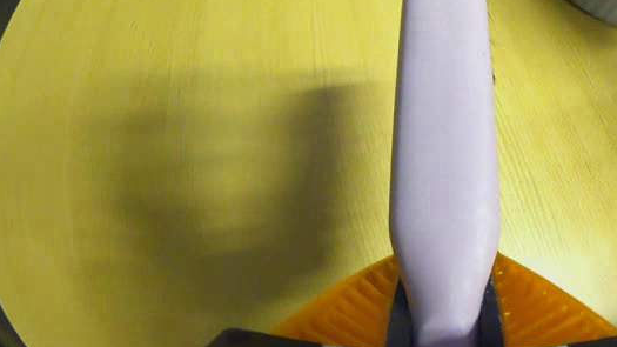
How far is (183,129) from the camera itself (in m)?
0.293

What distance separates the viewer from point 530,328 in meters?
0.087

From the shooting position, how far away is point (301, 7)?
12.82 inches

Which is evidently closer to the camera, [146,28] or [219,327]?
[219,327]

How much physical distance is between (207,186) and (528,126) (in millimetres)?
263

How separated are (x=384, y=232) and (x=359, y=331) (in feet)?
0.518

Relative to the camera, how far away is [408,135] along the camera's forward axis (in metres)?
0.115

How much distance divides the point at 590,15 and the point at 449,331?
16.89 inches

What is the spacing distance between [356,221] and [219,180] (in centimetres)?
10.4

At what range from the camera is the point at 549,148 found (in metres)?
0.263

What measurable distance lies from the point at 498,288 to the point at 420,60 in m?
0.095

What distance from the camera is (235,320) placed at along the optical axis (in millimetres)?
246

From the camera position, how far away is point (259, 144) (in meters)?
0.284

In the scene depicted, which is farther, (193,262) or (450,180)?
(193,262)

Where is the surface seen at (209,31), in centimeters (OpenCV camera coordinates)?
(-10.1, -13.9, 32.3)

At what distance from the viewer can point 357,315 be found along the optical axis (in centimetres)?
11.2

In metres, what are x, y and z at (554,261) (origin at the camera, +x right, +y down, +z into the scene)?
(0.173, 0.087, 0.234)

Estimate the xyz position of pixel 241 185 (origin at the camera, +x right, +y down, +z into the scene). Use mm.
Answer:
(-49, 11, 275)

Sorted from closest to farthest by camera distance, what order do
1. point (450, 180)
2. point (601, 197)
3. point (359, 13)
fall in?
point (450, 180) < point (601, 197) < point (359, 13)

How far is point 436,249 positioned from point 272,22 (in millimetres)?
290

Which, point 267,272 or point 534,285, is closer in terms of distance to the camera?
point 534,285

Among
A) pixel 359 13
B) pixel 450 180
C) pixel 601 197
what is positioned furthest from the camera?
pixel 359 13

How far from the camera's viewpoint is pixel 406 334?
0.331 feet
